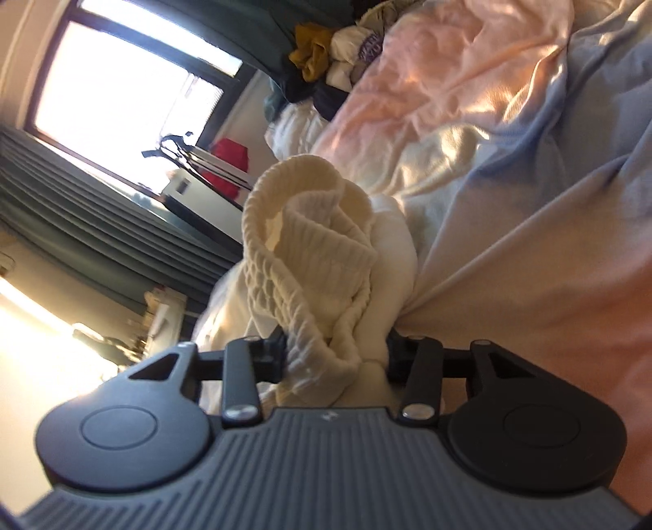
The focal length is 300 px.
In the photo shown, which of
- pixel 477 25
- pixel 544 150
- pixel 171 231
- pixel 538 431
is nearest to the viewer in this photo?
pixel 538 431

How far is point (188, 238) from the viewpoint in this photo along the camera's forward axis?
1666 mm

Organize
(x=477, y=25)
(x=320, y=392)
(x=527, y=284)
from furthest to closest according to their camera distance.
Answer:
(x=477, y=25) → (x=527, y=284) → (x=320, y=392)

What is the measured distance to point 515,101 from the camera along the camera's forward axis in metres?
0.222

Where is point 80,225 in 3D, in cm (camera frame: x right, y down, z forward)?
(-165.3, -18.7, 147.4)

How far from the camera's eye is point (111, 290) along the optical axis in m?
1.765

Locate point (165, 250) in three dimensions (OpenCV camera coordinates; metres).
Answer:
(-1.038, -0.021, 1.684)

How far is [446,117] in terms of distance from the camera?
307 mm

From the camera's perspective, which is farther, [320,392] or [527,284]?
[527,284]

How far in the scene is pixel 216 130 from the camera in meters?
1.529

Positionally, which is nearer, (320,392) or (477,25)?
(320,392)

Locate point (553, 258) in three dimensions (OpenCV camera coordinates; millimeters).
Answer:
(131, 3, 146)

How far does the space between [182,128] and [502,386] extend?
6.353 ft

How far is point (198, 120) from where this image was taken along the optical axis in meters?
1.556

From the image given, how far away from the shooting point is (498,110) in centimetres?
24.0

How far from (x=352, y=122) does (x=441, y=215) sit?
0.265m

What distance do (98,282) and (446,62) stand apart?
2351 mm

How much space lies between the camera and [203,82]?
4.739 feet

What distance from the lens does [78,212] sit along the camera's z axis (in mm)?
1431

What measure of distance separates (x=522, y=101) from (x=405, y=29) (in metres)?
0.311

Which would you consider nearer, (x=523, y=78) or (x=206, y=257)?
(x=523, y=78)

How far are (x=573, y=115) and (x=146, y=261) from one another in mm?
2077

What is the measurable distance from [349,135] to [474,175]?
26.9 cm
